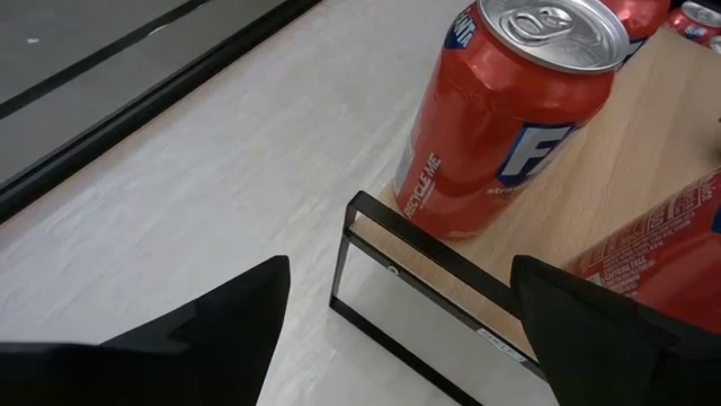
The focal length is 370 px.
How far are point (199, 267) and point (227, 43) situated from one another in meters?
0.30

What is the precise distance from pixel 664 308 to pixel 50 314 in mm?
407

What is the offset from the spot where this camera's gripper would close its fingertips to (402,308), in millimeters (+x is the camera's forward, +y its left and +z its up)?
(227, -26, -75)

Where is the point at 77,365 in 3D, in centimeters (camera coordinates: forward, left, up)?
(4.0, 3.1, -1.7)

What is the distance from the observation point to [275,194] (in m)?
0.38

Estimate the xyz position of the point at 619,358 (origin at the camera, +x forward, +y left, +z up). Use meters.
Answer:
(0.065, -0.046, -0.027)

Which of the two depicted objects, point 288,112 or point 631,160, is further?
point 288,112

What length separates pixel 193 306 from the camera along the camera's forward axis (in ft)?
0.24

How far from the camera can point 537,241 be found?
22.6 centimetres

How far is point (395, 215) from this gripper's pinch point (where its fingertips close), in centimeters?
7.5

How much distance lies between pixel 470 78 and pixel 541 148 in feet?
0.13

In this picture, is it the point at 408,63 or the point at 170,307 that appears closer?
the point at 170,307

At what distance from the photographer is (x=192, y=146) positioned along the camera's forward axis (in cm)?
39.8

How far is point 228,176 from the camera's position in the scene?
38.5 centimetres

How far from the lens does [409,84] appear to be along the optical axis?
0.49 meters

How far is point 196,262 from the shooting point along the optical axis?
1.100ft

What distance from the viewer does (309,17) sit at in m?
0.54

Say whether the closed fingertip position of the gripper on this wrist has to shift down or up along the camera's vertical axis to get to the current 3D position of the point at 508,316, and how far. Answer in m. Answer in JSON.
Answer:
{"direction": "down", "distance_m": 0.039}

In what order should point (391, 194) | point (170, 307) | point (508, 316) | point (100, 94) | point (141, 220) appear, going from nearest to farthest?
point (508, 316) → point (391, 194) → point (170, 307) → point (141, 220) → point (100, 94)

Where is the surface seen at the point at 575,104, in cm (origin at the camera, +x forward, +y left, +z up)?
(12.1, -7.1, 3.4)

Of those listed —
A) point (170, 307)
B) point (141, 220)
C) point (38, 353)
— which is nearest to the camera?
point (38, 353)

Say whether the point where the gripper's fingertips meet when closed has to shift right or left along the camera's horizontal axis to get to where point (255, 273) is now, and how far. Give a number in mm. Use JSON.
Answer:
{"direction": "left", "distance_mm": 37}

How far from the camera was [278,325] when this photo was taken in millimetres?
98

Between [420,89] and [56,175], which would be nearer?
[56,175]

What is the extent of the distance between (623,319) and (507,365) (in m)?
0.29

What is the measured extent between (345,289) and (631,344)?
28.6 cm
